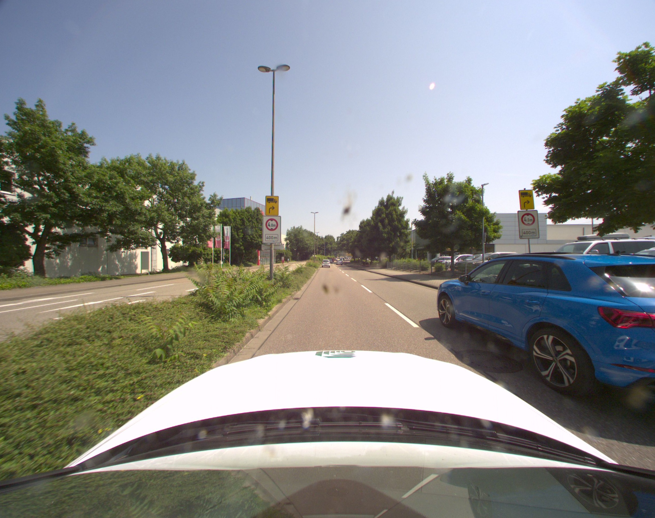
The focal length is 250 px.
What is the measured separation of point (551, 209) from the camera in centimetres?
882

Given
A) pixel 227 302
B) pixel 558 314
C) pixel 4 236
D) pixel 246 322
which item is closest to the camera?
pixel 558 314

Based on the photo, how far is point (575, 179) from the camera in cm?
780

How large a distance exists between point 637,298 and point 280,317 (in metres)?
6.15

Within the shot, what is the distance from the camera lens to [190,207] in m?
28.4

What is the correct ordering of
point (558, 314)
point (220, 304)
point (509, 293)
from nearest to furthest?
point (558, 314), point (509, 293), point (220, 304)

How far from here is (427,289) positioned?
12183 mm

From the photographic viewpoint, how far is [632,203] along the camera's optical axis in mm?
6697

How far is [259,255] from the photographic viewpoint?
67388 millimetres

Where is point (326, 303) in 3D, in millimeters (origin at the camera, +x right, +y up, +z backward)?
(-192, -1582, -8525)

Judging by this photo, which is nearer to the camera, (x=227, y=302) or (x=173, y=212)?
(x=227, y=302)

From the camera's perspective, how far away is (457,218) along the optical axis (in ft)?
53.5

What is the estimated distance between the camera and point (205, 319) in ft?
13.3

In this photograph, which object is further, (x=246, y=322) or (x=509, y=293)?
(x=246, y=322)

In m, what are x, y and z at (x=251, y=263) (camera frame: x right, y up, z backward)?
(-19.16, -1.47, -58.08)

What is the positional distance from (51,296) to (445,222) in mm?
23209

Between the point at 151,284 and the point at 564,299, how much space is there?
2168 cm

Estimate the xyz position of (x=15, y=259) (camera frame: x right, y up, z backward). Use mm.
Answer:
(-20547, -149, -15917)

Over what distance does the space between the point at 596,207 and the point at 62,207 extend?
27590mm

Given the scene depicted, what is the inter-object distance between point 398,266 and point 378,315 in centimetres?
2403

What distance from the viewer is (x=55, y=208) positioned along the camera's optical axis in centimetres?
1607

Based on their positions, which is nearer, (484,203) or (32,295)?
(32,295)

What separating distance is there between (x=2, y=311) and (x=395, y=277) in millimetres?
20424
